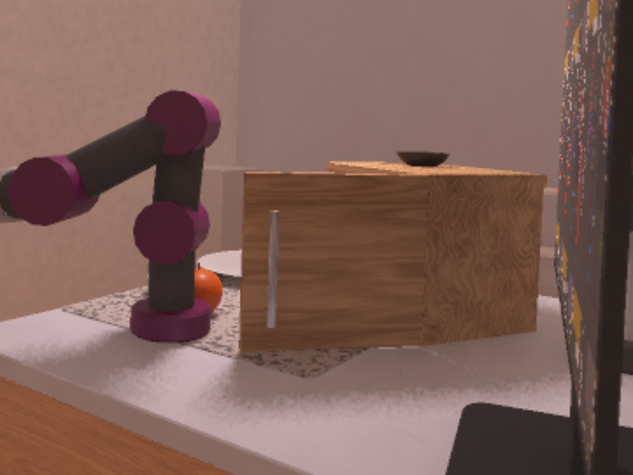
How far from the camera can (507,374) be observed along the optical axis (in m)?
0.848

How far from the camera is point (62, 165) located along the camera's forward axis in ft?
2.507

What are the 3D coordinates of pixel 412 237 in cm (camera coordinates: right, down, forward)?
(11.7, -0.2, 88.9)

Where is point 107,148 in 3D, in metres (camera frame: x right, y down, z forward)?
(-0.252, -0.107, 0.811)

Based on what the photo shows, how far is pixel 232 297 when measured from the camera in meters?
1.115

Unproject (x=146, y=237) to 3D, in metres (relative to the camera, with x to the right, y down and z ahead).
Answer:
(-0.214, 0.000, 0.857)

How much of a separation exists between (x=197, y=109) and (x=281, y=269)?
0.219 meters

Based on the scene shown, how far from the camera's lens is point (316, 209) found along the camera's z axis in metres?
0.846

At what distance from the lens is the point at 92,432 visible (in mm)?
2511

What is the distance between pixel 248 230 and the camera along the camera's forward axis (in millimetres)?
826

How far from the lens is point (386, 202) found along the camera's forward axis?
872 mm

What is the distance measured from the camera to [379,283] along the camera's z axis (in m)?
0.886

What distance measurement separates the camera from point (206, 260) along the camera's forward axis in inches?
50.98

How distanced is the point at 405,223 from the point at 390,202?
0.034 m
